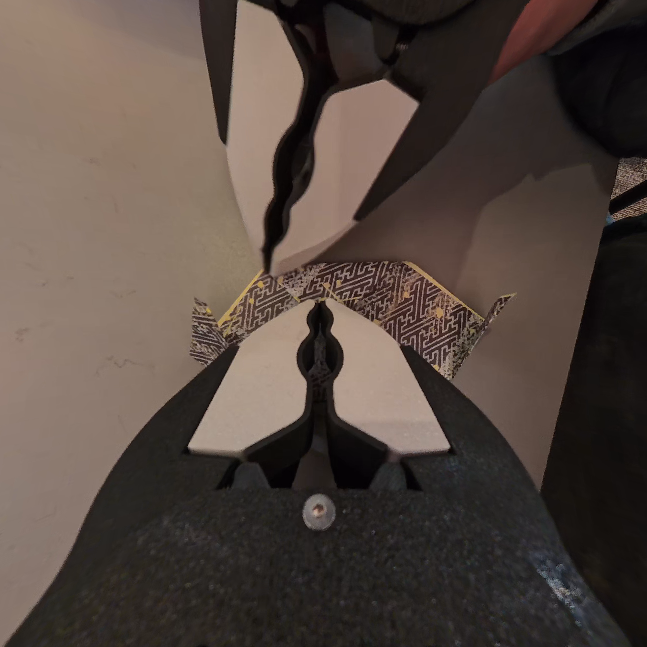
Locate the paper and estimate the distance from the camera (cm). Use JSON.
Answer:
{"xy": [402, 301], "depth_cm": 14.8}

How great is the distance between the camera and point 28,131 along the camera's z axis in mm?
154

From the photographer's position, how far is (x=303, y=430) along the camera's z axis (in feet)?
0.23

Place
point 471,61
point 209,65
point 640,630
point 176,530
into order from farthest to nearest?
1. point 640,630
2. point 209,65
3. point 471,61
4. point 176,530

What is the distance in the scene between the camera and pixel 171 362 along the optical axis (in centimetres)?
14.0

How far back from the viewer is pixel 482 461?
0.199 feet

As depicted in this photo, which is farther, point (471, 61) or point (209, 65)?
point (209, 65)

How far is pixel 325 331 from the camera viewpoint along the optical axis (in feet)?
0.39

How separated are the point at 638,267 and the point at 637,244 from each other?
1.9 cm

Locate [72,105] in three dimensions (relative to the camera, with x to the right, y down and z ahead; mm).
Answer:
(-146, -126, 157)

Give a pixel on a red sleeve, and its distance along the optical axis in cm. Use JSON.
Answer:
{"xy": [525, 42], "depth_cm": 8.9}

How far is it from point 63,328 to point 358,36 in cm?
18.4

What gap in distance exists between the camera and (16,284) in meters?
0.14

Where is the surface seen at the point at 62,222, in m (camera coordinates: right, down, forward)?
(-0.142, -0.055, 0.148)

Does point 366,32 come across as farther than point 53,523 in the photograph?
No

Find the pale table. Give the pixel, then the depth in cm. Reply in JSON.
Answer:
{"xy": [87, 245], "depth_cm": 14.7}

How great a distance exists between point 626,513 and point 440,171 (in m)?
0.20

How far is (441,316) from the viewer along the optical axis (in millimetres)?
148

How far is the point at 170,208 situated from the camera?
151 millimetres

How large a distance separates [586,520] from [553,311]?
105 millimetres
